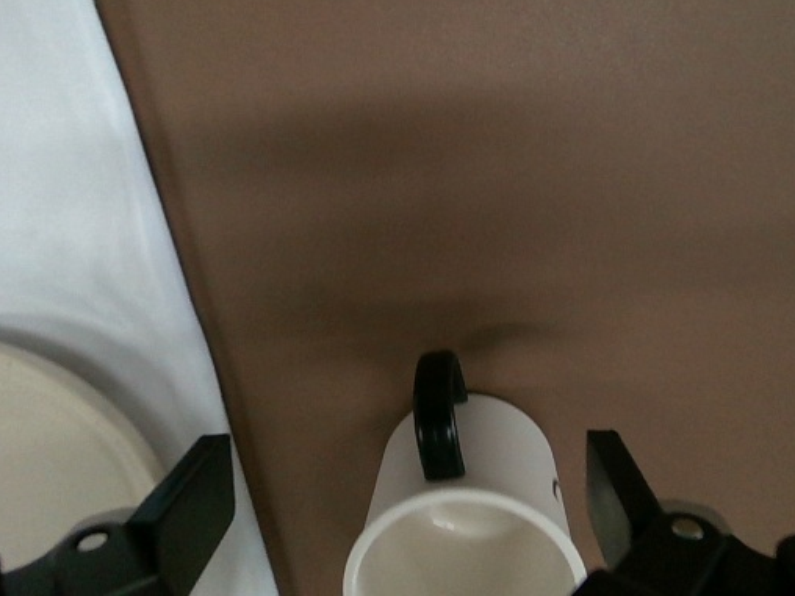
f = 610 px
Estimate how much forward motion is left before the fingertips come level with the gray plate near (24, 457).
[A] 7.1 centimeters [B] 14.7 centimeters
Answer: [B]
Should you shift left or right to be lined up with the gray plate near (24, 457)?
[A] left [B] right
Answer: [A]
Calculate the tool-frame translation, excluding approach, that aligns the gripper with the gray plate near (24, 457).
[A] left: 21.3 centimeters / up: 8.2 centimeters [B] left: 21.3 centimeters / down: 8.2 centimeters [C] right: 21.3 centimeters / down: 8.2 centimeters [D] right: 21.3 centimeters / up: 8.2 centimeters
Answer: [B]
